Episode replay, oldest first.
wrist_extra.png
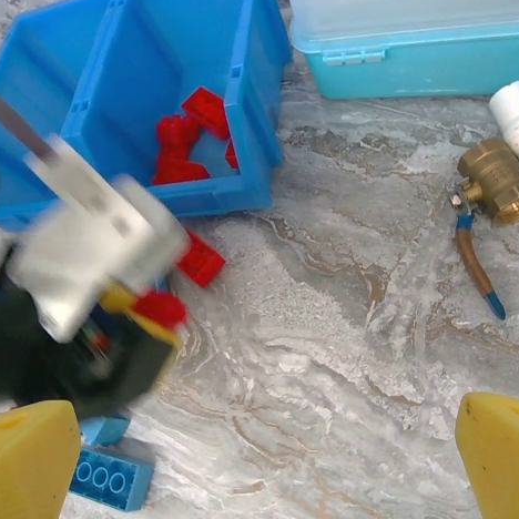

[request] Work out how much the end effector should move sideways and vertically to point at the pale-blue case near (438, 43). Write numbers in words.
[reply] Thirteen centimetres to the right; eight centimetres up.
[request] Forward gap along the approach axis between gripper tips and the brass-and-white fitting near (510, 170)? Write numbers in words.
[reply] Twenty-three centimetres.
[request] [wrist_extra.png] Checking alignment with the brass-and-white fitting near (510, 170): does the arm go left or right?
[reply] Right.
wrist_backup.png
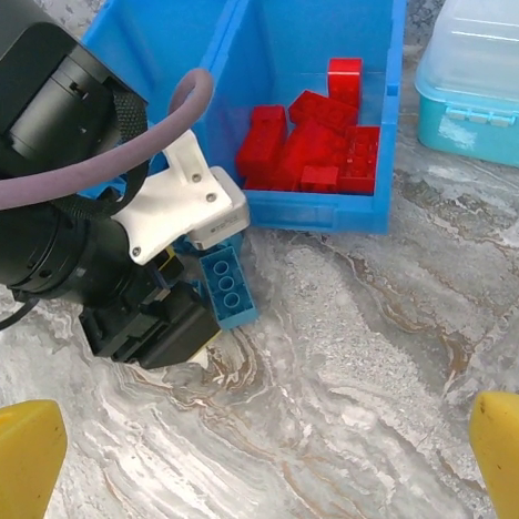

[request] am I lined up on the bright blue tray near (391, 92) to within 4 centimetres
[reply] Nope.
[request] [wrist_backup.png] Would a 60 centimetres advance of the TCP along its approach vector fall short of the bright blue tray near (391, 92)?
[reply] Nope.
